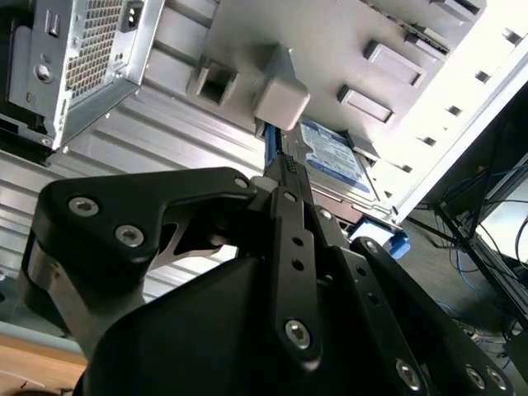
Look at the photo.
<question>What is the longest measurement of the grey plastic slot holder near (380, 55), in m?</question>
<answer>Estimated 0.062m.</answer>
